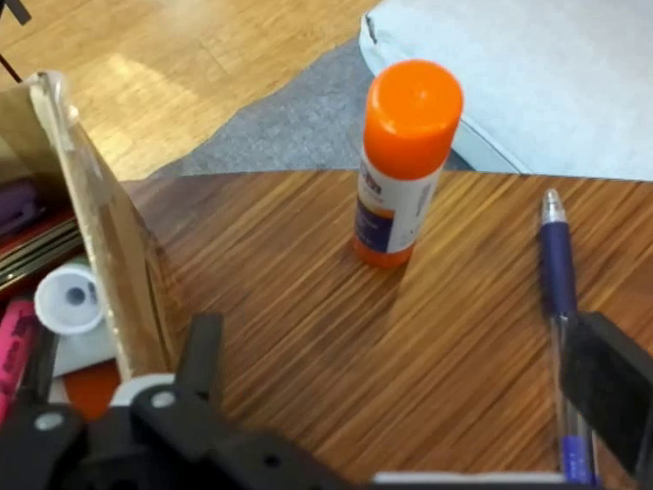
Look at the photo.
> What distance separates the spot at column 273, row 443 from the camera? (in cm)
9.4 cm
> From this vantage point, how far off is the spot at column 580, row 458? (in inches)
9.6 in
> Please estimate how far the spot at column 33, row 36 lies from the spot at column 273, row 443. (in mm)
1732 mm
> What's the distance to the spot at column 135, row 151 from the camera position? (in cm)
143.8 cm
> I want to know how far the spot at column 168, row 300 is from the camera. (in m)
0.262 m
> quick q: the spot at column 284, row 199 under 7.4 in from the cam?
no
